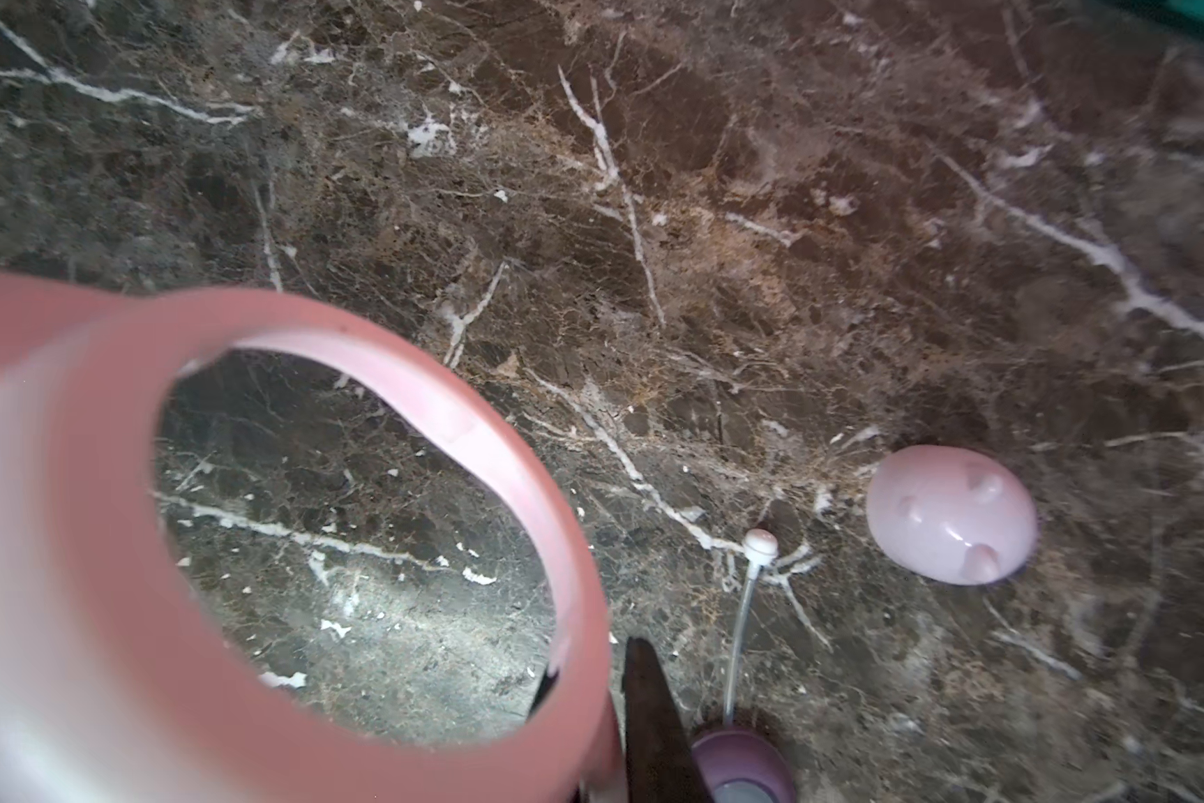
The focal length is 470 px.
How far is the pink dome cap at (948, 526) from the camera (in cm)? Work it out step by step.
Actual size ≈ 6.3 cm
Edges: (931, 578), (974, 451)
Apparent size = √((974 − 931)² + (578 − 451)²) = 134 px
Depth = focal length × actual size / apparent size = 470 × 6.3 / 134 = 22.1 cm
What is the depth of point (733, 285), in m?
0.284
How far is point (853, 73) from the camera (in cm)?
28.7
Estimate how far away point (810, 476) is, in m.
0.274
